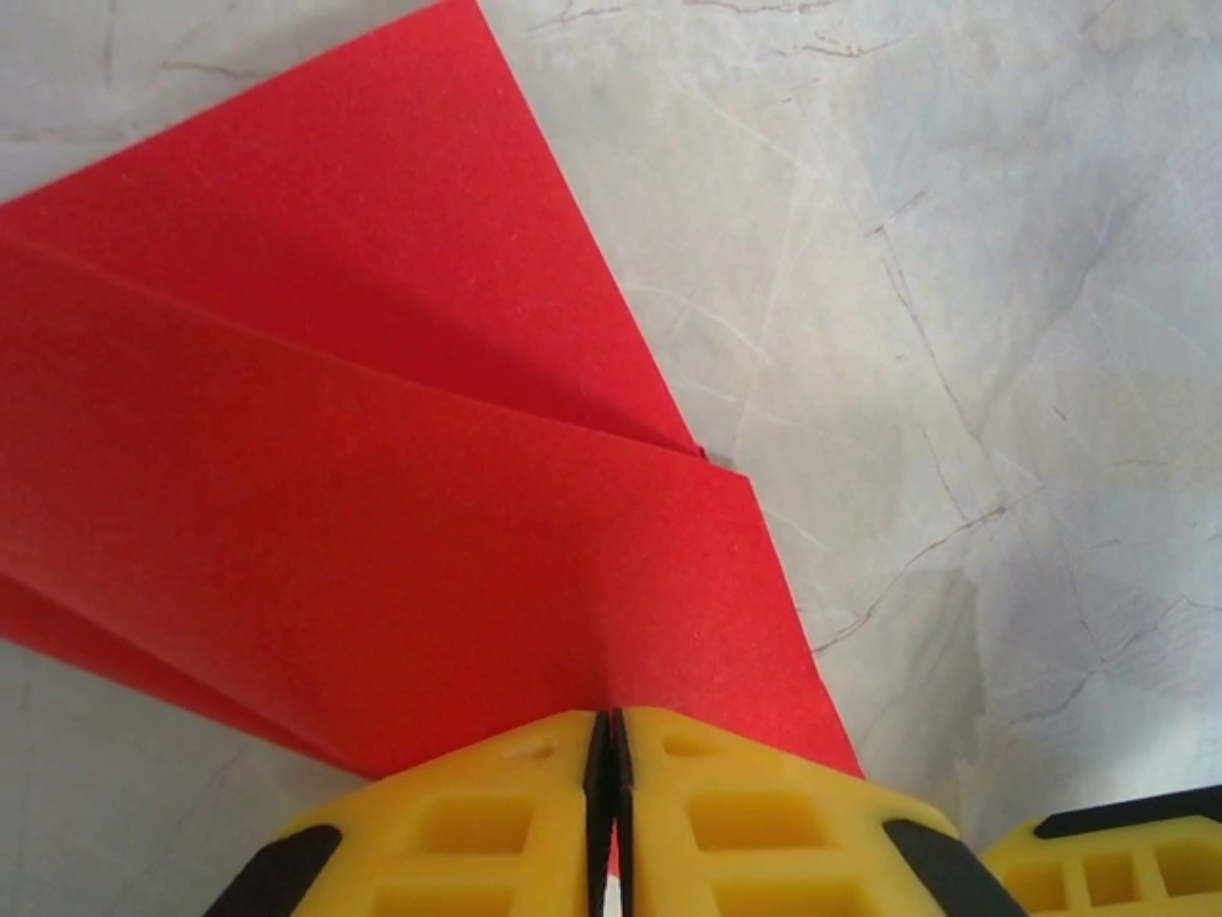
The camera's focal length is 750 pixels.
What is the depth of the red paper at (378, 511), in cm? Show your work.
Actual size: about 6.5 cm
Opposite edges: (67, 658), (660, 379)
Apparent size = sqrt((660 - 67)^2 + (658 - 379)^2) = 655 px
Distance = focal length * actual size / apparent size = 750 * 6.5 / 655 = 7.4 cm
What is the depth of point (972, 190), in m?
0.12
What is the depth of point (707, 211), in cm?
9.2
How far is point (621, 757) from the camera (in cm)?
7.9
